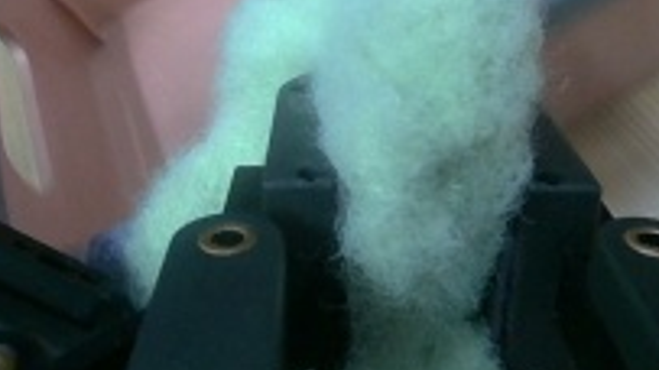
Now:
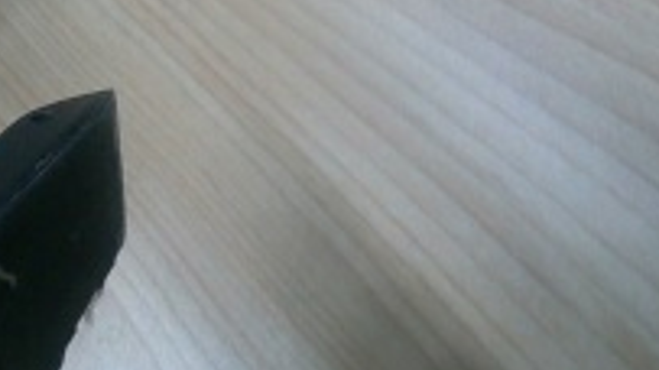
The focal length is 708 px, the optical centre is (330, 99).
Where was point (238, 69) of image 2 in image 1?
out of view
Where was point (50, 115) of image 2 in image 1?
on the gripper
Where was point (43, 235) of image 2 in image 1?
on the gripper
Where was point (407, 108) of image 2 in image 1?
out of view
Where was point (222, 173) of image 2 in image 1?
out of view
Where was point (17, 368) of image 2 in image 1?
on the gripper
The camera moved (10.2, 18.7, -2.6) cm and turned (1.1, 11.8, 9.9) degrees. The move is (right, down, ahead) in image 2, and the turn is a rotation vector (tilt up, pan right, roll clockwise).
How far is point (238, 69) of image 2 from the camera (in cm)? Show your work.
Match in image 1: out of view, so can't triangulate
Depth by eye ≈ 17.3 cm
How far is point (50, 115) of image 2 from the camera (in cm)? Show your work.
Match in image 1: it moves with the camera, so can't triangulate
Depth by eye ≈ 8.6 cm
